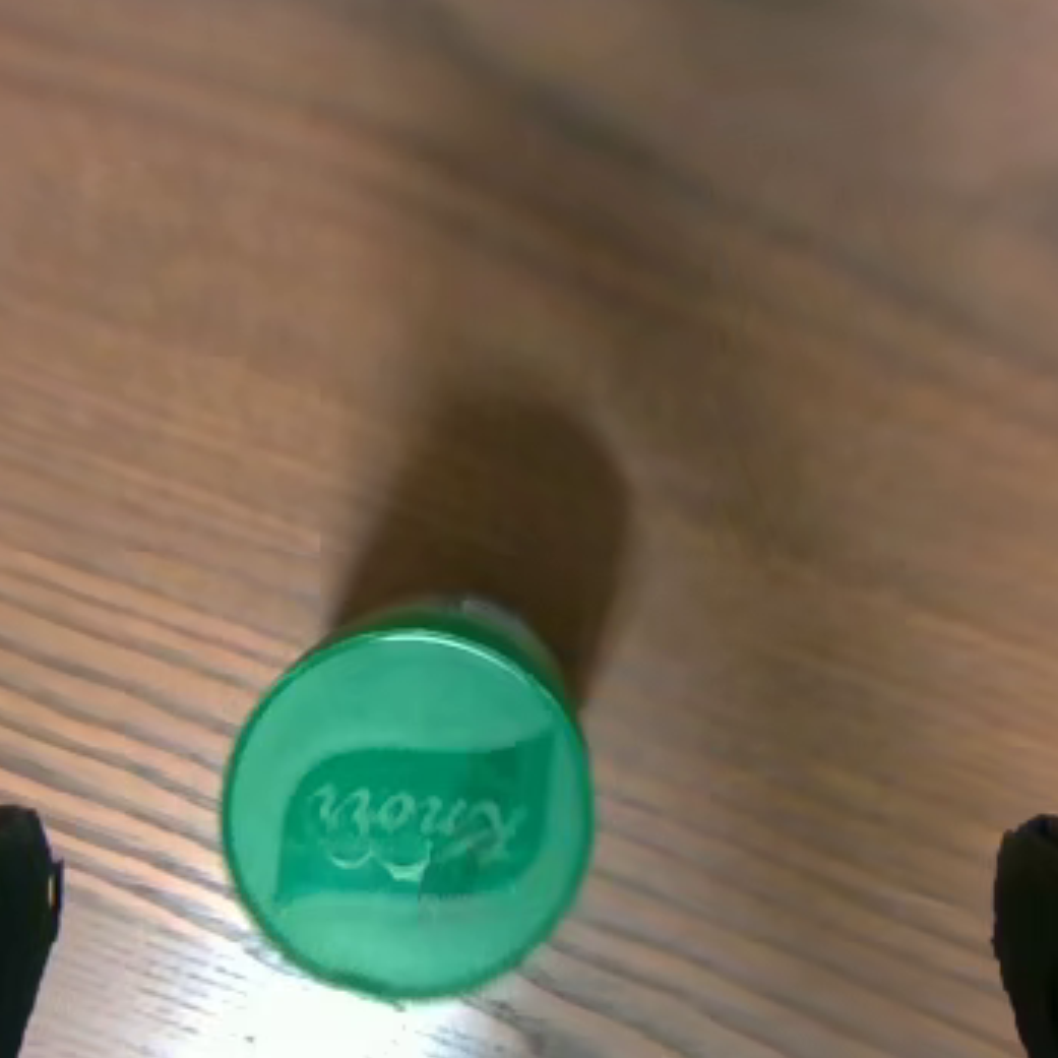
**Question:** Is the breadth of the green-lidded jar smaller than 13cm?
**Answer:** Yep

